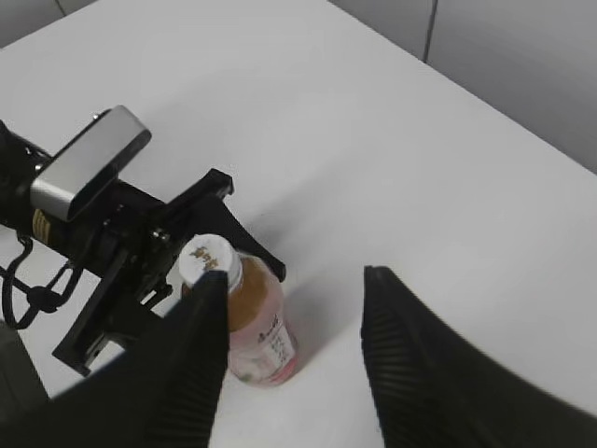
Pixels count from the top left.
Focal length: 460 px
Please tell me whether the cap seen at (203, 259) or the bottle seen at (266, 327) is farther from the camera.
The bottle
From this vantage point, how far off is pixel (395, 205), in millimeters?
495 mm
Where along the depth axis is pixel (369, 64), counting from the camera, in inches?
24.2 in
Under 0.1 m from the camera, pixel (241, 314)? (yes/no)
No
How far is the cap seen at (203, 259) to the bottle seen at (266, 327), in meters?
0.068 m
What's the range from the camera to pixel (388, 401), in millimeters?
96 mm
